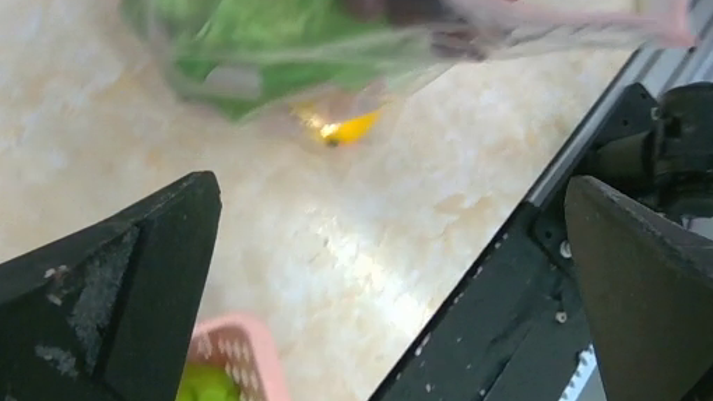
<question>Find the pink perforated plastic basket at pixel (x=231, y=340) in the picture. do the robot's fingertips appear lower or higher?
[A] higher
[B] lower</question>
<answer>[A] higher</answer>
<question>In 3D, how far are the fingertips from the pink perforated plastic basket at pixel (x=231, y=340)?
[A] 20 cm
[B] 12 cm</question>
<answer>[A] 20 cm</answer>
